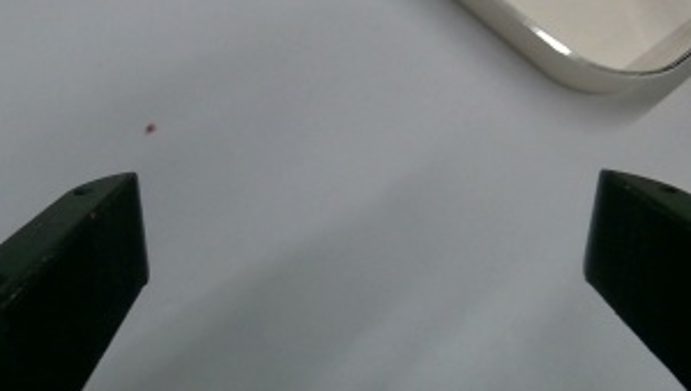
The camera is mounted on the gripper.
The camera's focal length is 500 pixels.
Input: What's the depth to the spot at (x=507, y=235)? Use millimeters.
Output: 154
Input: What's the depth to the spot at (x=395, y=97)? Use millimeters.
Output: 173
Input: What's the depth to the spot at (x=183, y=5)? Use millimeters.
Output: 181
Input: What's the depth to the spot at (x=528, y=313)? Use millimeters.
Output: 144
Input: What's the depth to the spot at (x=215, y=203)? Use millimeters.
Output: 147
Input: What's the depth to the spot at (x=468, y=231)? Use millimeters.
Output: 154
